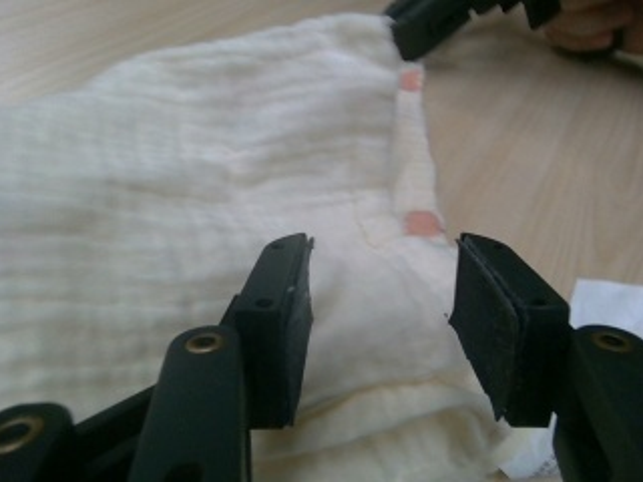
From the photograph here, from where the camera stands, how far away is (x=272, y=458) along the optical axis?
115mm

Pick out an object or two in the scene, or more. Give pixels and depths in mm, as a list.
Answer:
- cloth (167,181): 163 mm

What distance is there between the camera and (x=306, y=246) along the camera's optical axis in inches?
3.87

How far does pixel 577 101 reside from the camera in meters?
0.242

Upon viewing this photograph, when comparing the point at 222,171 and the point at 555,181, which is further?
the point at 555,181

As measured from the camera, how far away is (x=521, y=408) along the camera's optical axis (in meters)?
0.071

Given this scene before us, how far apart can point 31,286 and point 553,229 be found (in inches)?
7.60

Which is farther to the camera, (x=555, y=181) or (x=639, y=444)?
(x=555, y=181)

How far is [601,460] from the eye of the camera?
2.36 inches

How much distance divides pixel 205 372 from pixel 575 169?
210mm

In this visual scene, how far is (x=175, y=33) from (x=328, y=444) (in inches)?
7.99

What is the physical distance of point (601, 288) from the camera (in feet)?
0.552

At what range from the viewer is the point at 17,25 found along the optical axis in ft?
0.672

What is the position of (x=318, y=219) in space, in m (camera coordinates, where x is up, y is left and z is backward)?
(0.008, 0.001, -0.164)

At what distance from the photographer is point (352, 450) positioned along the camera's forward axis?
0.396 feet

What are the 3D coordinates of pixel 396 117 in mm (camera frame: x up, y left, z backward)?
(59, -36, -205)

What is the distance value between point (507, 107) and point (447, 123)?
0.043 m

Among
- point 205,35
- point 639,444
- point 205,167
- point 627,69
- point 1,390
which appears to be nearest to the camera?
point 639,444
